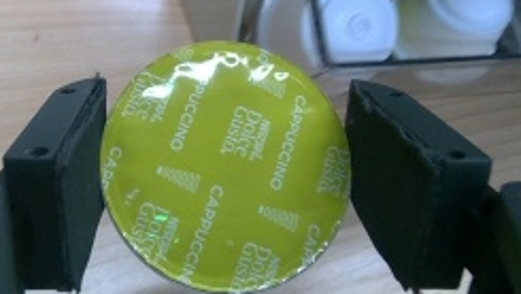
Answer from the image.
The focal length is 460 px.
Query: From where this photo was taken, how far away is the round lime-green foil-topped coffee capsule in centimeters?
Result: About 8.6 centimetres.
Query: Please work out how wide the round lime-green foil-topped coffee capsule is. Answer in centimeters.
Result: About 4.8 centimetres.
